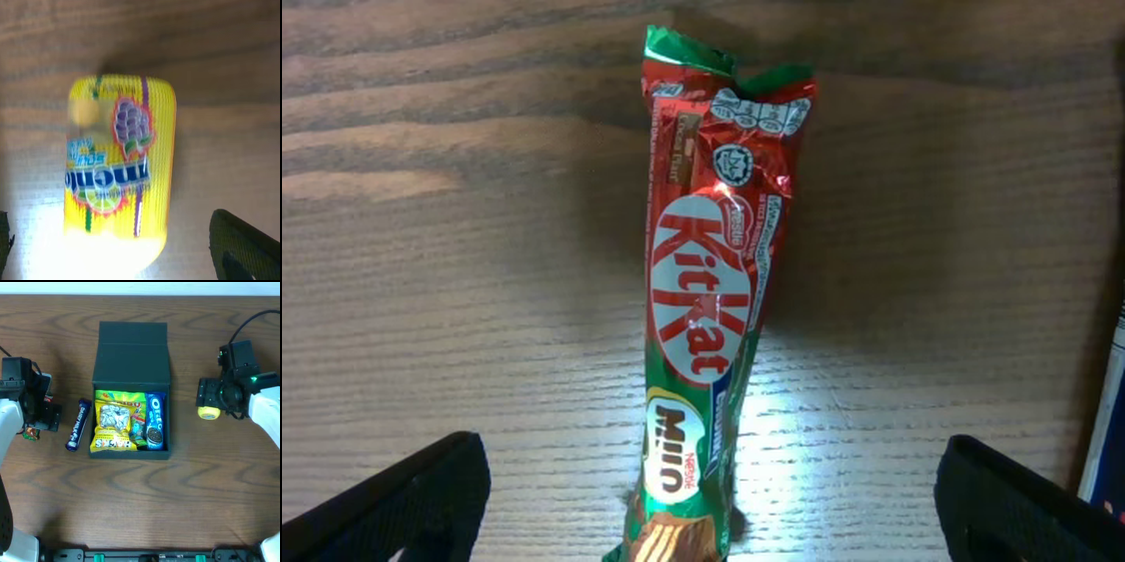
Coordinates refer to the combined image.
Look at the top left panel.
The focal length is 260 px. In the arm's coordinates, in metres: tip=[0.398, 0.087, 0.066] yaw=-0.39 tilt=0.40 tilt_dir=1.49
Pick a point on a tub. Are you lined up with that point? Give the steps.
Tub: at (116, 252)
Going straight down, the gripper lands at: (111, 212)
Offset right in the picture ≈ 0.002 m
Offset up in the picture ≈ -0.020 m
Picture right, in the arm's axes = (cos(yaw), sin(yaw)) = (cos(-0.39), sin(-0.39)) = (0.925, -0.380)
Picture up, in the arm's axes = (-sin(yaw), cos(yaw)) = (0.380, 0.925)
Move = offset right × picture right + offset up × picture up = 0.002 × (0.925, -0.380) + (-0.020) × (0.380, 0.925) = (-0.006, -0.019) m
Target = tip + move = (0.398, 0.087) + (-0.006, -0.019) = (0.392, 0.068) m
Length of the move = √((-0.006)² + (-0.019)²) = 0.01992 m
Lined up (within 0.02 m)? 0.01992 < 0.02, so yes
